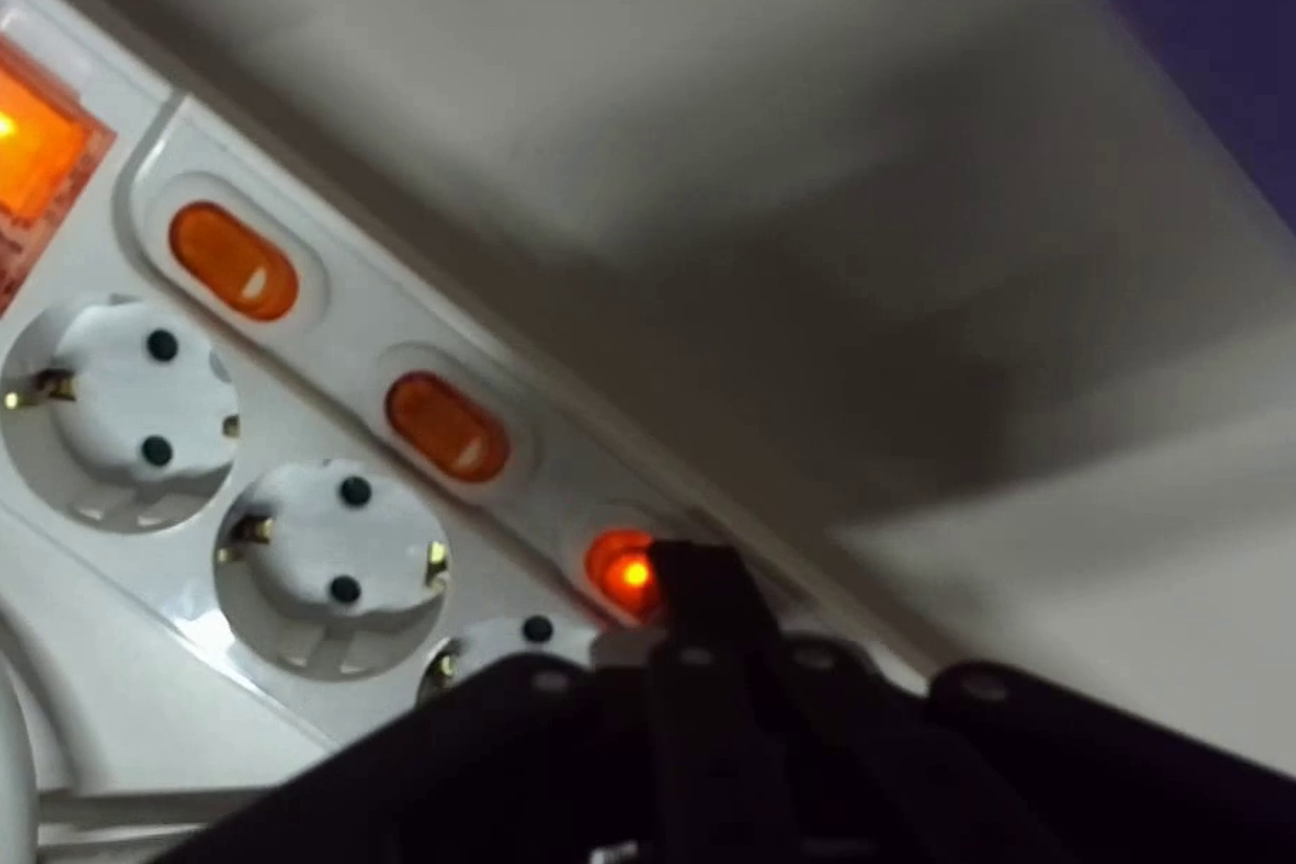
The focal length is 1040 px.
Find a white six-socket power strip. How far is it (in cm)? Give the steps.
Location: (147, 419)
Edges: (40, 532), (298, 180)
Span in pixels = √((298 - 40)² + (532 - 180)²) = 436 px
True span ≈ 7.1 cm
Depth = focal length × true span / span in pixels = 1040 × 7.1 / 436 = 16.9 cm
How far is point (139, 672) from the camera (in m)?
0.22
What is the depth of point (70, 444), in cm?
17.6
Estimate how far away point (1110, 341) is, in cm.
19.7
